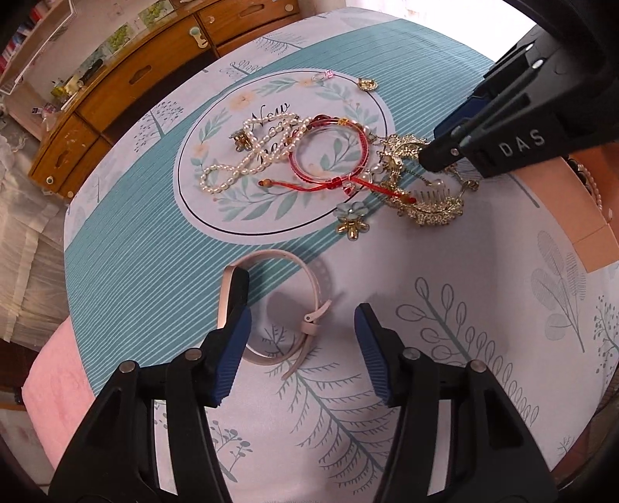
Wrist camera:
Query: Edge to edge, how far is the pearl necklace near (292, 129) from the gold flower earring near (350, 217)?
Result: 5.0 cm
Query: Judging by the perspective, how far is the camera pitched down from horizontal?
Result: 71 deg
